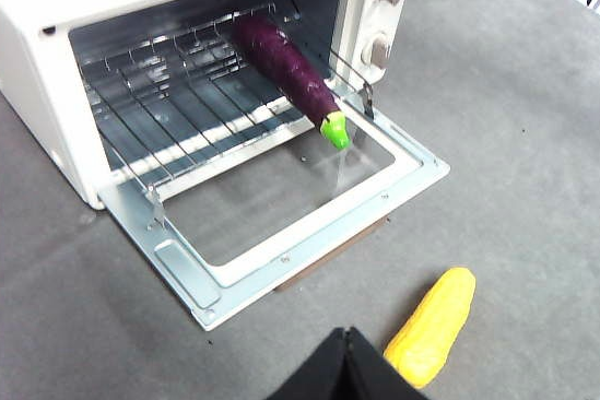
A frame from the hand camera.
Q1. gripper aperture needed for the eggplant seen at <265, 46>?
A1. 3.7 centimeters

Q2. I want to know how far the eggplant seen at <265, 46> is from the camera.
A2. 48.1 centimeters

